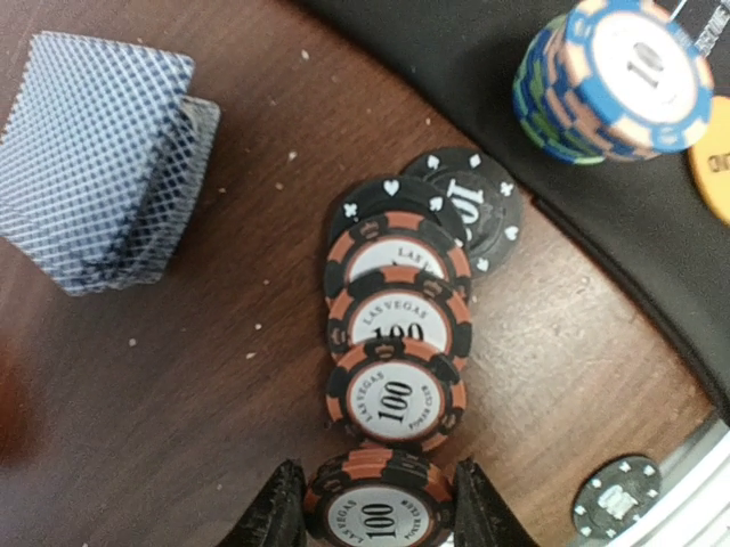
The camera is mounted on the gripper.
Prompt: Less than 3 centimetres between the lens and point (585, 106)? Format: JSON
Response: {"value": false}

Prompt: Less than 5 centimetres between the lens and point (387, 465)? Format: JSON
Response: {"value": false}

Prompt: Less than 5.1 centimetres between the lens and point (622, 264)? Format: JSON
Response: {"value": false}

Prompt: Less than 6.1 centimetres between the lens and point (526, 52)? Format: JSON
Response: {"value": false}

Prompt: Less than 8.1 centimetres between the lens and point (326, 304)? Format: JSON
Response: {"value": false}

